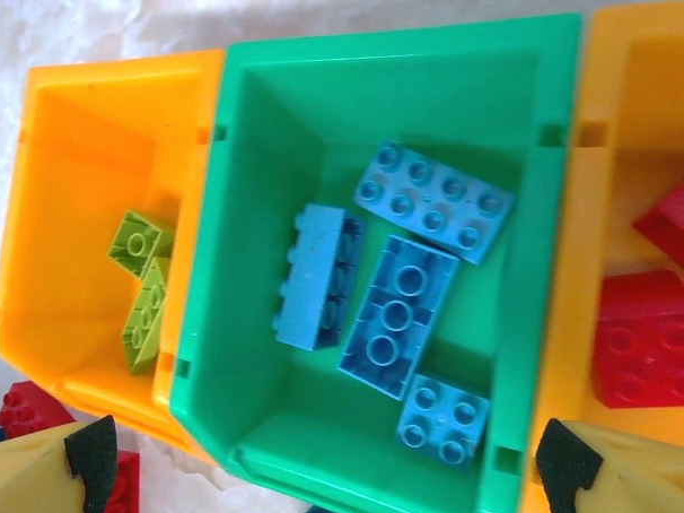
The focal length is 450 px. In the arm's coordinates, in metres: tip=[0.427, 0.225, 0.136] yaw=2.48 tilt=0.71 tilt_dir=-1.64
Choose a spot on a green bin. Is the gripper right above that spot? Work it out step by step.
Green bin: at (413, 79)
Spot straight below the gripper: (428, 386)
Gap right in the image ≈ 0.009 m (as if seen from straight overhead; perspective puts the point's pixel left of the landing spot)
Gap up in the image ≈ 0.107 m
Image right, in the arm's axes = (cos(yaw), sin(yaw)) = (cos(2.48), sin(2.48)) = (-0.789, 0.614)
Image up, in the arm's axes = (-sin(yaw), cos(yaw)) = (-0.614, -0.789)
Move = gap right × image right + gap up × image up = 0.009 × (-0.789, 0.614) + 0.107 × (-0.614, -0.789) = (-0.073, -0.079) m
New position = tip + move = (0.427, 0.225) + (-0.073, -0.079) = (0.354, 0.146) m
Distance to move = √((-0.073)² + (-0.079)²) = 0.108 m
Lined up (within 0.02 m)? 0.108 ≥ 0.02, so no
